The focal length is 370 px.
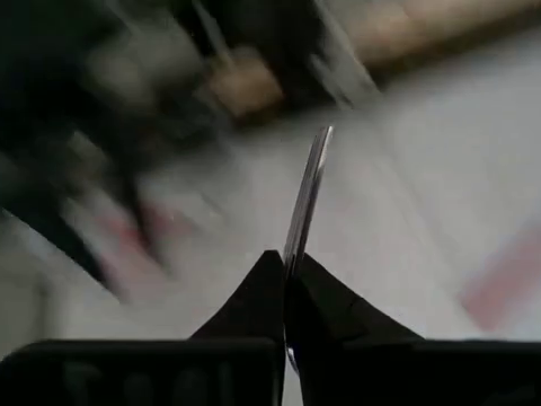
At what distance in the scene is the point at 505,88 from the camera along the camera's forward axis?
0.40m

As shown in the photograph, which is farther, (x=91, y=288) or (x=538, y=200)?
(x=91, y=288)

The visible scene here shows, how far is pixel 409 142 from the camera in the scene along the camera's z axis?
1.308ft

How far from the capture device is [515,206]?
1.104ft

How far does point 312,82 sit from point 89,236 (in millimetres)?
335

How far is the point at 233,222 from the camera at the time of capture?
1.313 feet

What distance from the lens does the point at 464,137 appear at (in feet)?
1.26

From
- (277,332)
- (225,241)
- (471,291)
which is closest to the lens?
(277,332)

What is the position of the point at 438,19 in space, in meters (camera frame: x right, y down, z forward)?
(0.208, -0.227, 0.464)

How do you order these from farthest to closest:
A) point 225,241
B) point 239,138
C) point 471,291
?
point 239,138 → point 225,241 → point 471,291

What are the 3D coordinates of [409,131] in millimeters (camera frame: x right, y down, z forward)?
(150, -77, 405)

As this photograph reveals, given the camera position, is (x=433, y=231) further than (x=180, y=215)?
No

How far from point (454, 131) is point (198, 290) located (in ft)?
1.02

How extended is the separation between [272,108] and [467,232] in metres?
0.26

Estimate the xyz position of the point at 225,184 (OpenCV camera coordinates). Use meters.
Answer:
(-0.053, -0.022, 0.429)

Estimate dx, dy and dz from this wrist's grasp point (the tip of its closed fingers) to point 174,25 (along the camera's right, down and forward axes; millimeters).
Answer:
(-57, -115, 86)

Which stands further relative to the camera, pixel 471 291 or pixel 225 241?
pixel 225 241

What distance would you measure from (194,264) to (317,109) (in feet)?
0.77

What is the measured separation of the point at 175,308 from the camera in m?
0.37

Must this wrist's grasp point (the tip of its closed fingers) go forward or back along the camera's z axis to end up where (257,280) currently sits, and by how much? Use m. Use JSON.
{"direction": "back", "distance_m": 0.025}

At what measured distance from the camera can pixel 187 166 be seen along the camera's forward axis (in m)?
0.46

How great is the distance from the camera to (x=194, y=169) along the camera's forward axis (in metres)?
0.45

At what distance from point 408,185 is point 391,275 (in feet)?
0.32

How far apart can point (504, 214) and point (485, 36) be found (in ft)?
0.78

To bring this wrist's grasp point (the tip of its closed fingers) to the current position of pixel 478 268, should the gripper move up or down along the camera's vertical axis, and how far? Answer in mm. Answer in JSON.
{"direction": "down", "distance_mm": 36}

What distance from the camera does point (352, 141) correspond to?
417 millimetres

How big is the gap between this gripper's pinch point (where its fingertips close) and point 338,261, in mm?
251
